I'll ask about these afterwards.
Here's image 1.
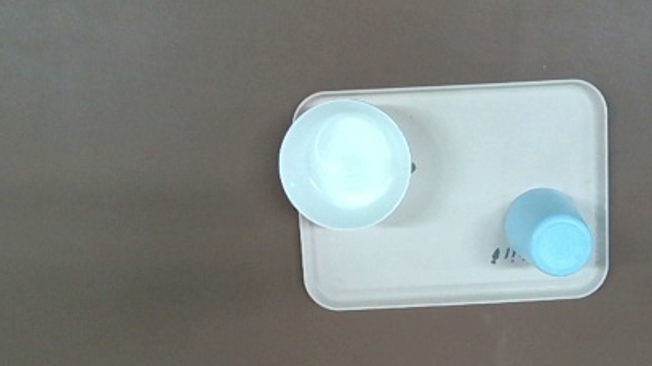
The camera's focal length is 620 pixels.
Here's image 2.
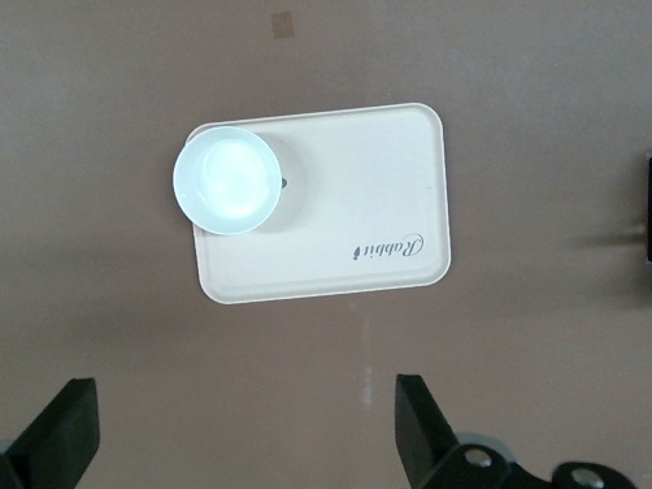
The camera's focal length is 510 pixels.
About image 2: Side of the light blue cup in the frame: left.
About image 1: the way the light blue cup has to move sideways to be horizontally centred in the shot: left.
